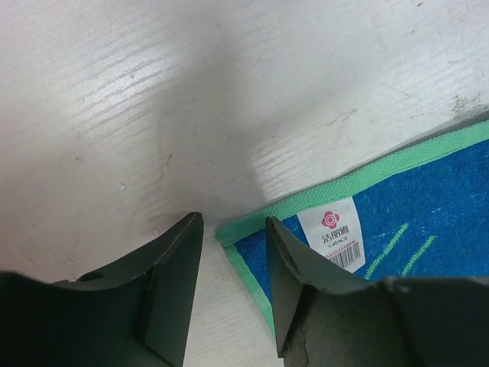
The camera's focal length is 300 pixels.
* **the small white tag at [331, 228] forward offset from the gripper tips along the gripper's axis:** 0.6 cm
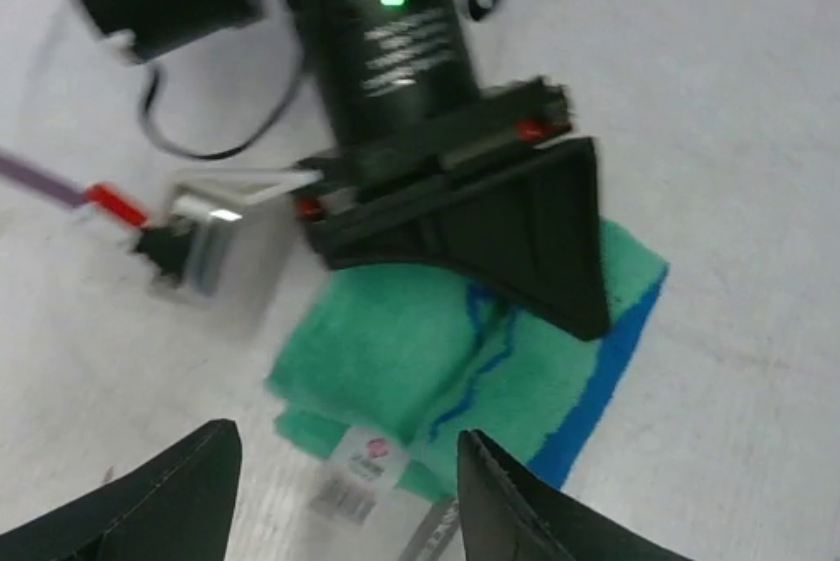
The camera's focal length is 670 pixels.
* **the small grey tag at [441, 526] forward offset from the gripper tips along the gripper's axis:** 4.8 cm
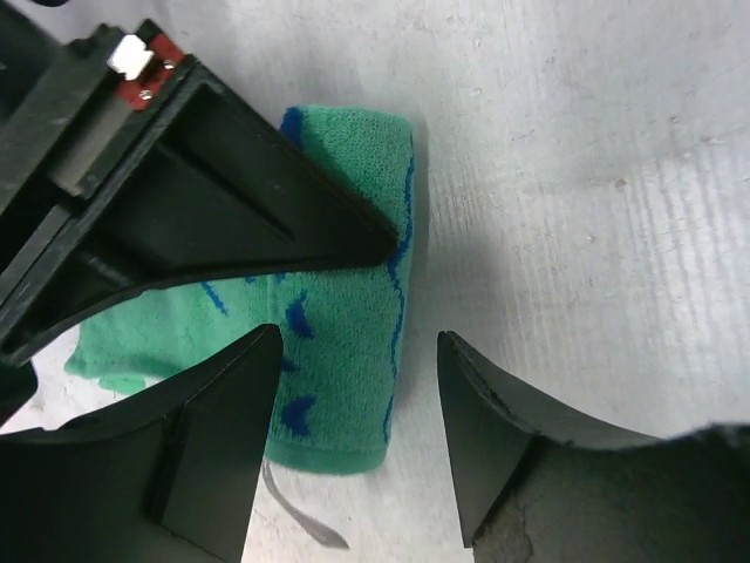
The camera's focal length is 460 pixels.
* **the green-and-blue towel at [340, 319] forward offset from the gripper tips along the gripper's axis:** 0.8 cm
